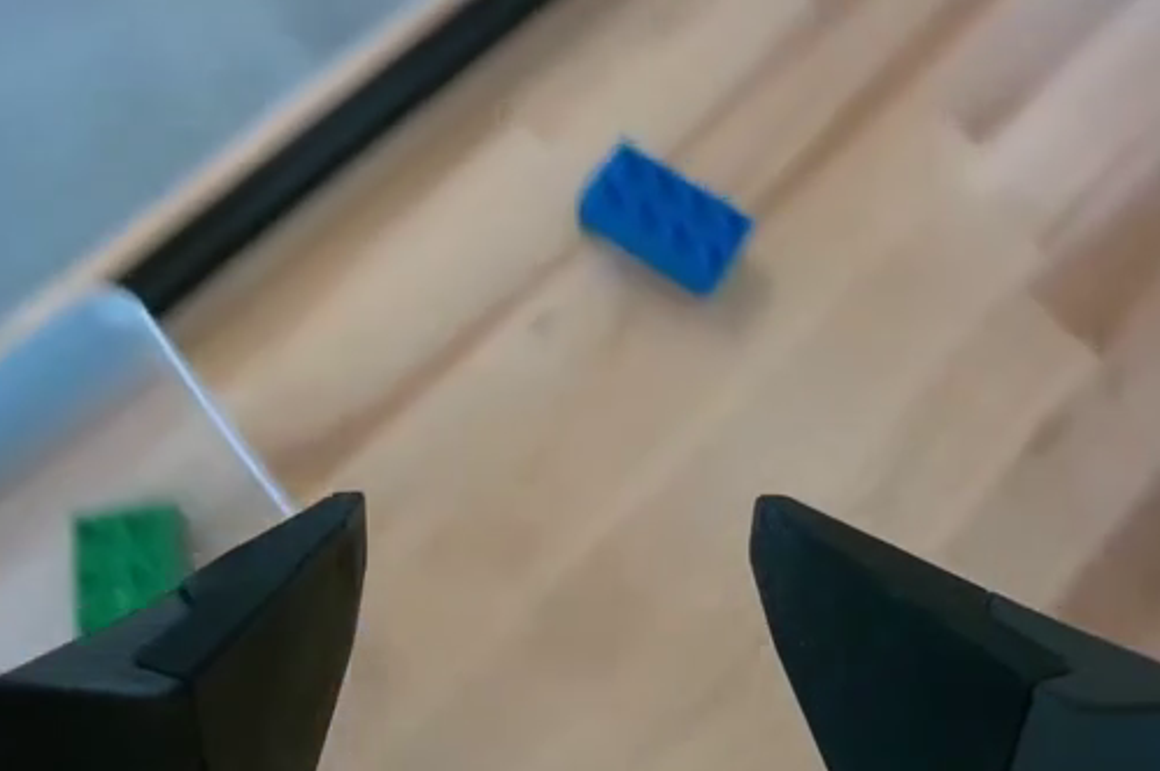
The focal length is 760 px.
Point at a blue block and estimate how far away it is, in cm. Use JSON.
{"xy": [652, 212], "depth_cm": 29.7}
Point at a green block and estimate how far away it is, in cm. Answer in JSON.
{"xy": [131, 537], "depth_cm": 26.6}
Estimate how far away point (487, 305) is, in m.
0.307
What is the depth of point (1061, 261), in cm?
31.2
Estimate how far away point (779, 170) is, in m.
0.322
